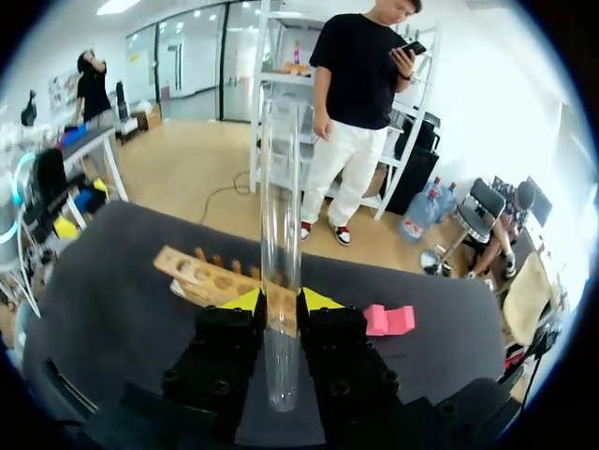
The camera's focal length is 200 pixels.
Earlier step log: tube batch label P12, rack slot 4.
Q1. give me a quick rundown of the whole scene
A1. A gripper is holding a clear tube over a dark tabletop, with a wooden holder with holes and some pink pieces on it. Behind the table, a man in a black T-shirt and white pants stands by a white shelf looking at his phone. Other people are off to the left and right, and there are glass doors and large blue water bottles in the room.

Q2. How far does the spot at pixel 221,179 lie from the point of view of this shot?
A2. 184.4 centimetres, roughly.

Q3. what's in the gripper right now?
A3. A clear glass test tube

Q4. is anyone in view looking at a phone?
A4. Yes, the standing man in white pants

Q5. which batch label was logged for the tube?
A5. P12

